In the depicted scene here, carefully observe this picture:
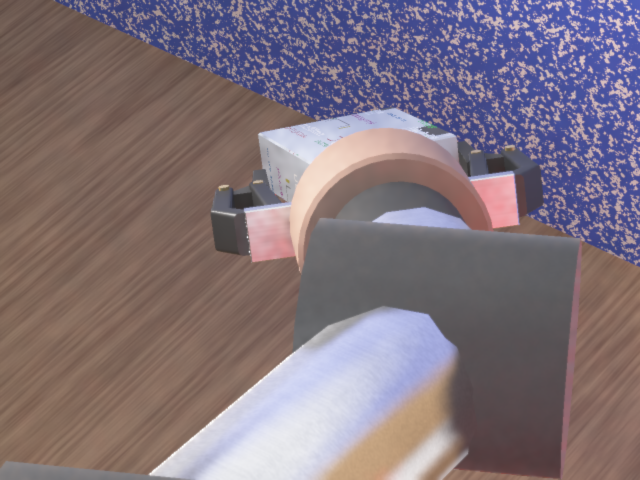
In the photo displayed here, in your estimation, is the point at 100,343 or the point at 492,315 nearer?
the point at 492,315

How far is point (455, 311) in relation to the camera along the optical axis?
2.225 ft

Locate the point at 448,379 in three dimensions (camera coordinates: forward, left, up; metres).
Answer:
(0.668, -0.040, -0.044)

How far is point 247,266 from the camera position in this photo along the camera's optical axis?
1116 millimetres

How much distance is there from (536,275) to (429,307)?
0.04m

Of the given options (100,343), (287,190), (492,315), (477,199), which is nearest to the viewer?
(492,315)

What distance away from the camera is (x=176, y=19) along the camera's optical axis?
4.033ft

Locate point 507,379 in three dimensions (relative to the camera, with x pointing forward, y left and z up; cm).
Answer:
(67.3, -5.9, -4.4)

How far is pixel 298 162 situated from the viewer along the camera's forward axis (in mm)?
952

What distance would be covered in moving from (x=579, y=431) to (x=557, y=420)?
352mm

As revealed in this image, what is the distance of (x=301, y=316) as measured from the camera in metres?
0.68

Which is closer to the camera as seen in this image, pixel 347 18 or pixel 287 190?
pixel 287 190

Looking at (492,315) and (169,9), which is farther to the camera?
(169,9)

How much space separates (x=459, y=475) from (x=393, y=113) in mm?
174

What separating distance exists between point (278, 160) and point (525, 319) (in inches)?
12.79

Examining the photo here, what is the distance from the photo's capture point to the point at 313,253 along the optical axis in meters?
0.69

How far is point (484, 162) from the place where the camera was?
0.91 meters

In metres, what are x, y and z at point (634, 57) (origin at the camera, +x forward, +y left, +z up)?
(1.019, -0.150, 0.087)

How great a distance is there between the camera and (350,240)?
69.9cm

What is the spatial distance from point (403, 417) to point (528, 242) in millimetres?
85

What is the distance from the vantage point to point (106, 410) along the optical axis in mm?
1046

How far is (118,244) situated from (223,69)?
0.485ft

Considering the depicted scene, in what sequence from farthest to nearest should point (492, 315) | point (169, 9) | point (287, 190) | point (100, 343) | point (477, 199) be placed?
point (169, 9)
point (100, 343)
point (287, 190)
point (477, 199)
point (492, 315)
